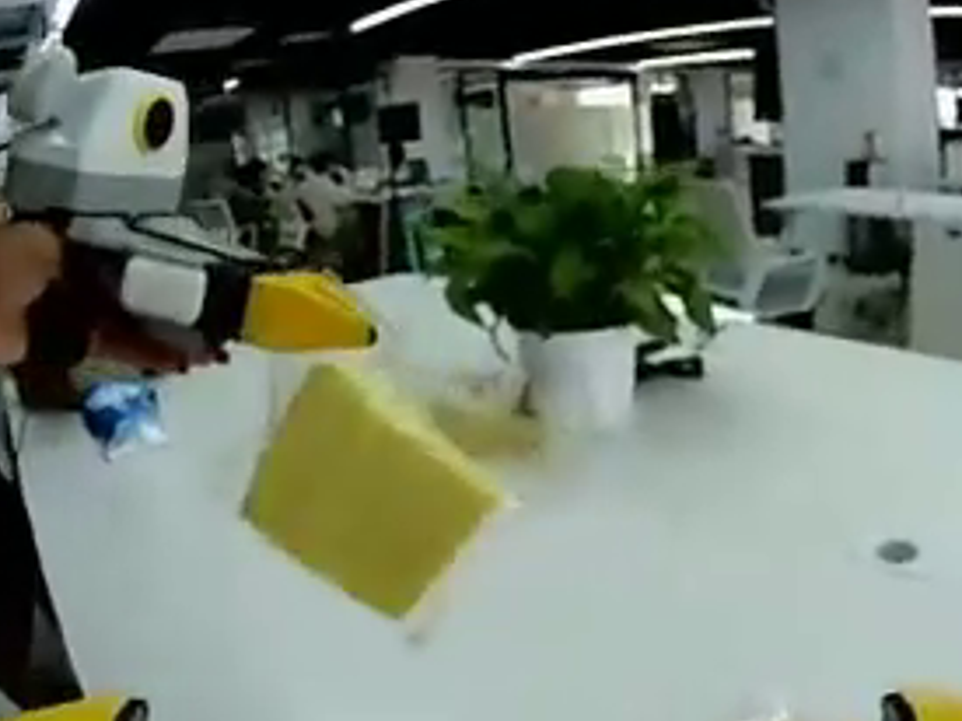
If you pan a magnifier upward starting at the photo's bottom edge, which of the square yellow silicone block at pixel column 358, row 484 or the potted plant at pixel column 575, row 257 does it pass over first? the square yellow silicone block
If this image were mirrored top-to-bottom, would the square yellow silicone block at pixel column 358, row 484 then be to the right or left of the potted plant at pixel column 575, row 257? left
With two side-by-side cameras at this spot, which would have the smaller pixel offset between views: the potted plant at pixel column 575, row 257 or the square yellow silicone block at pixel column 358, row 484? the potted plant
